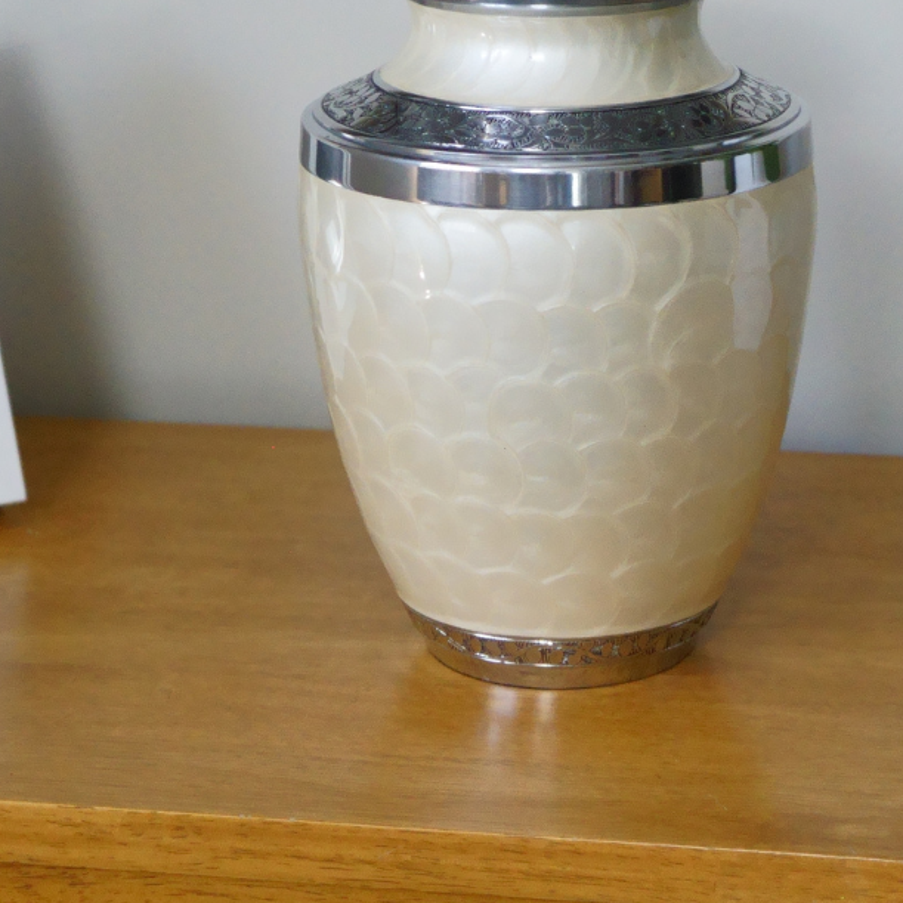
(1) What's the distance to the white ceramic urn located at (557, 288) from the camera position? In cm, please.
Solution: 74.4 cm
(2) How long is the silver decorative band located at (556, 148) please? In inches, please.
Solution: 6.7 in
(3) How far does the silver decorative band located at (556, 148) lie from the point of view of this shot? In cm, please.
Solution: 74.6 cm
